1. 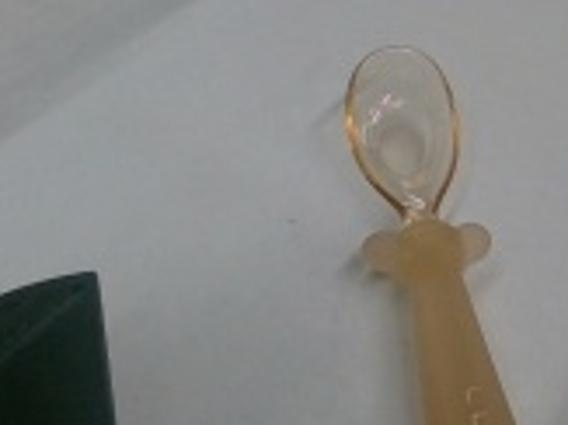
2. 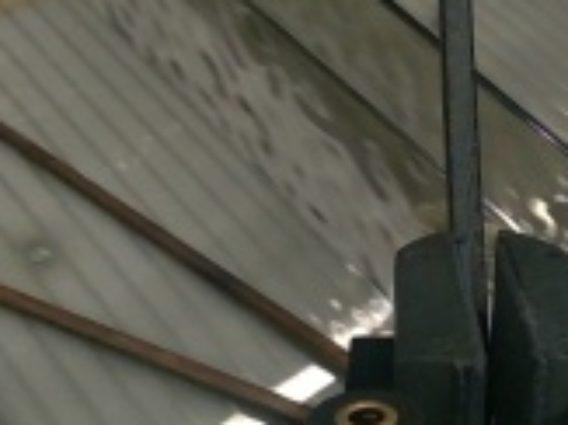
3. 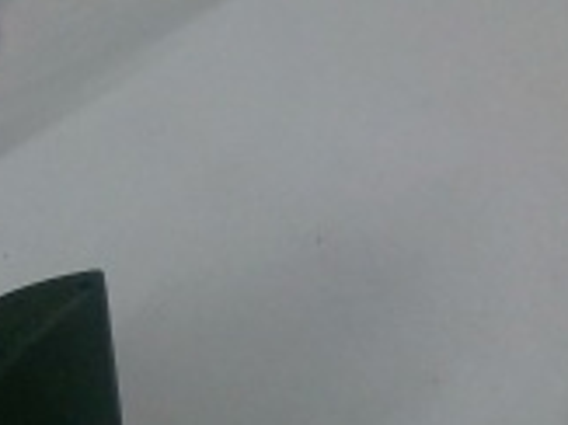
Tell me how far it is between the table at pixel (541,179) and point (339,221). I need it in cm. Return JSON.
{"answer_cm": 5.0}
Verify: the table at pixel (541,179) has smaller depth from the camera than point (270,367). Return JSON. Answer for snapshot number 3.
{"answer": false}
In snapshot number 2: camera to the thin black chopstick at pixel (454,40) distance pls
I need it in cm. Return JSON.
{"answer_cm": 11.6}
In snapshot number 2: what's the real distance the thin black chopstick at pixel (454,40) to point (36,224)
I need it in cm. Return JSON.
{"answer_cm": 18.4}
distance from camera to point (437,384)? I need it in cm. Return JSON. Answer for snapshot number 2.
{"answer_cm": 7.5}
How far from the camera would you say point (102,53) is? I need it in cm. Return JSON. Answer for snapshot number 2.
{"answer_cm": 30.8}
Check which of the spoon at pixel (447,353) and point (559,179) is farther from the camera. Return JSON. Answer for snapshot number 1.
{"answer": "point (559,179)"}
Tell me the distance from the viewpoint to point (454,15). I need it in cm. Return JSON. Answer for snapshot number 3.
{"answer_cm": 21.3}
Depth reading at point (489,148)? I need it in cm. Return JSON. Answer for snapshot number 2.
{"answer_cm": 20.8}
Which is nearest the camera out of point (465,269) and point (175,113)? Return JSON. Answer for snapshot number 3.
{"answer": "point (465,269)"}
